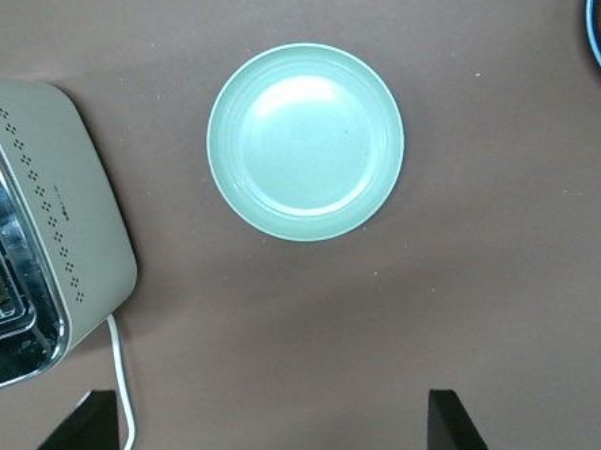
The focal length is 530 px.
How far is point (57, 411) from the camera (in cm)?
61.1
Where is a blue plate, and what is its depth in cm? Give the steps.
Position in the image: (305, 128)
Edges: (274, 235), (336, 49)
Span in pixels = √((336 - 274)² + (235 - 49)²) = 196 px
True span ≈ 19.9 cm
Distance from the camera = focal length × true span / span in pixels = 530 × 19.9 / 196 = 53.8 cm
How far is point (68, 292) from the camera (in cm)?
41.8
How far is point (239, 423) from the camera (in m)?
0.61
